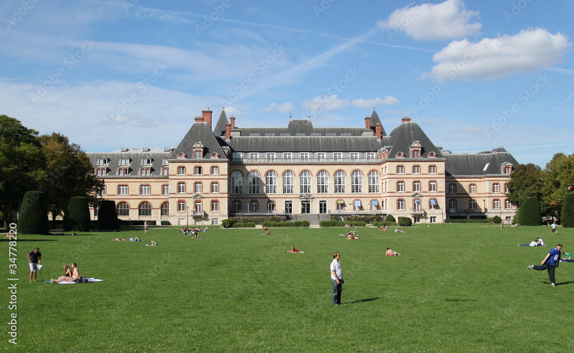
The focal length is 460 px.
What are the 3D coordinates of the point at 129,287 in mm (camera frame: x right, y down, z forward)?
(-5600, 3948, 16219)

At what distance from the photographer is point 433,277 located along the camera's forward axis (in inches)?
725

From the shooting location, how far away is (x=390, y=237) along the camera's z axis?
38.4 meters

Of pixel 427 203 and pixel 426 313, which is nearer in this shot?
pixel 426 313

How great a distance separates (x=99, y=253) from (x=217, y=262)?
8.10 meters

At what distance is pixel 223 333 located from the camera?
11297 mm

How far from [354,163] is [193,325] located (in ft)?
213

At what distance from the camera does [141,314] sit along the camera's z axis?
1284cm

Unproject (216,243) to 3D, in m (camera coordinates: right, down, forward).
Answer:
(-5.10, 4.85, 33.09)

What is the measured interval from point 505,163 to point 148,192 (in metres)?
59.1

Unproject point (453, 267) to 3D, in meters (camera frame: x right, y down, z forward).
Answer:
(7.70, 4.19, 21.16)

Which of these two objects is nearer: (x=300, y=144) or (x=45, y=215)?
(x=45, y=215)

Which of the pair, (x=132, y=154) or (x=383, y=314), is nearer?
(x=383, y=314)

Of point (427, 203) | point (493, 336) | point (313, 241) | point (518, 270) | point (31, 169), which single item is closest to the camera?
point (493, 336)

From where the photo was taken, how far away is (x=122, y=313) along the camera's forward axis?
1288 cm

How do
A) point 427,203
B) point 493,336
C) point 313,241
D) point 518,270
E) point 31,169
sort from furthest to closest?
point 427,203, point 31,169, point 313,241, point 518,270, point 493,336

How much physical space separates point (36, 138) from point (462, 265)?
146 ft

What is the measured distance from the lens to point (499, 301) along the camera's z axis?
14.6 metres

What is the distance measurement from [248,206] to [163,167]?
16149mm

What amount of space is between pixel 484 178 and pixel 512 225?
19.3 meters

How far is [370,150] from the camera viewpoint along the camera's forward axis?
75.9 meters

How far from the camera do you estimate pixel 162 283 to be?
17.1 meters

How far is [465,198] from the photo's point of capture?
7644 centimetres
